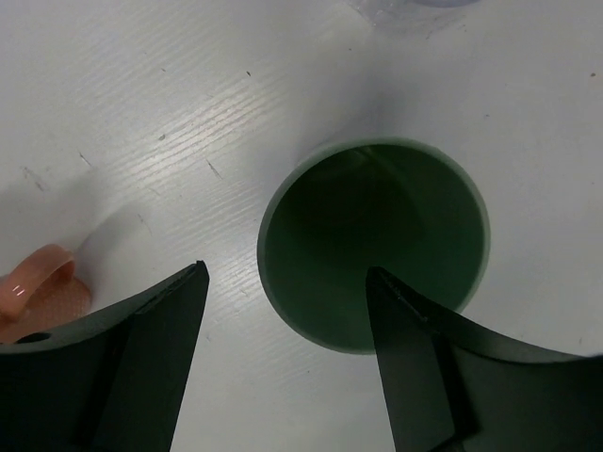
**At what distance from the camera does pixel (166, 259) appear?**
approx. 0.271 m

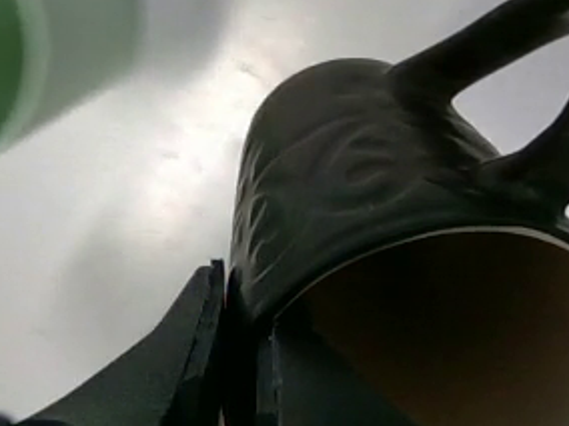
**At what distance from the camera does pixel (39, 137) appear?**
approx. 0.375 m

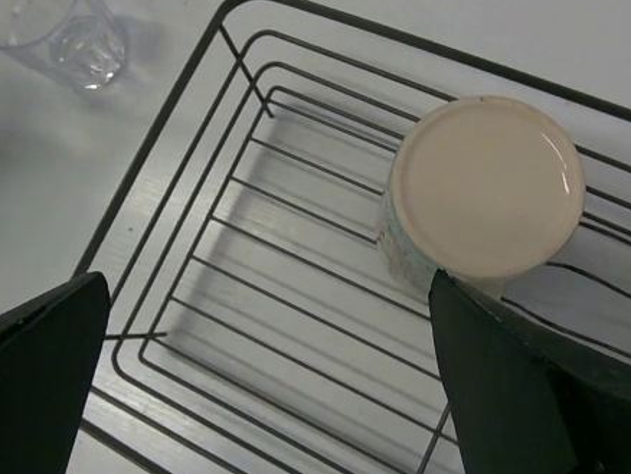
**At what distance from the camera does pixel (562, 291) appear?**
approx. 0.373 m

